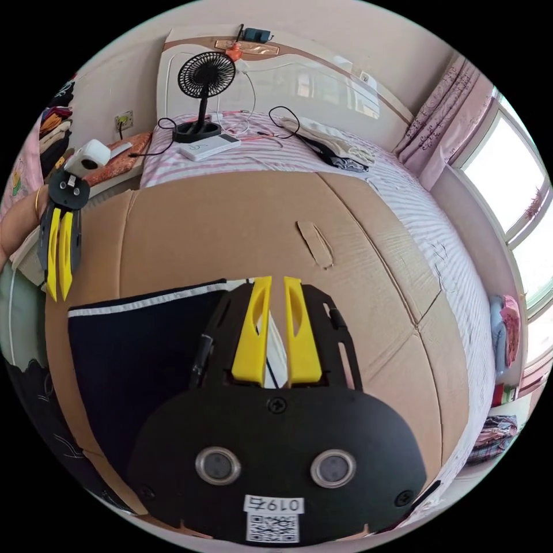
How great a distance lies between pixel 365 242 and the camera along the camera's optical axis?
45.3 cm

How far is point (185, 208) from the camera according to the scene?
348 mm

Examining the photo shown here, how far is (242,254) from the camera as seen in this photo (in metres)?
0.330

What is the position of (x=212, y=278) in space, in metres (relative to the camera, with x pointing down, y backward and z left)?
(-0.004, -0.290, 0.125)

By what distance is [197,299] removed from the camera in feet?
0.839

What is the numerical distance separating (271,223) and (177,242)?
0.744 feet

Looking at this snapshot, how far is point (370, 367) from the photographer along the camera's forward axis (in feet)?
0.943

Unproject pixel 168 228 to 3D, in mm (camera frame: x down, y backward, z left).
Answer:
(-120, -312, 255)

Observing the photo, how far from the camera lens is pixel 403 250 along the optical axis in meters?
0.497

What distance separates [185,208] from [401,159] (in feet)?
9.451

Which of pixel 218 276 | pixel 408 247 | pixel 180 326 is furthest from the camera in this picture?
pixel 408 247

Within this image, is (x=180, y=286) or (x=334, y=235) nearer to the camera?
(x=180, y=286)

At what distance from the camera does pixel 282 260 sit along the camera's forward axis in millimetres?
350

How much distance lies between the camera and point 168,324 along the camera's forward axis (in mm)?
223

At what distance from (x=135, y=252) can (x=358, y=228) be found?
621 mm

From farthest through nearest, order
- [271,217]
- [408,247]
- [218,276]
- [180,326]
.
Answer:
[408,247] > [271,217] > [218,276] > [180,326]

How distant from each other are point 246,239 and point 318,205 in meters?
0.277

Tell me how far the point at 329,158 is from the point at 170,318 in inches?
39.13

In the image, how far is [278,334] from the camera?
0.260 metres

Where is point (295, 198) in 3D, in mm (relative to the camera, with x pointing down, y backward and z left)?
(-254, -460, -53)

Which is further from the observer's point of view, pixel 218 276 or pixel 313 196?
pixel 313 196

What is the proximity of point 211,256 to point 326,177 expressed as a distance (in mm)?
586

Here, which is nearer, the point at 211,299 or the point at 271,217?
the point at 211,299
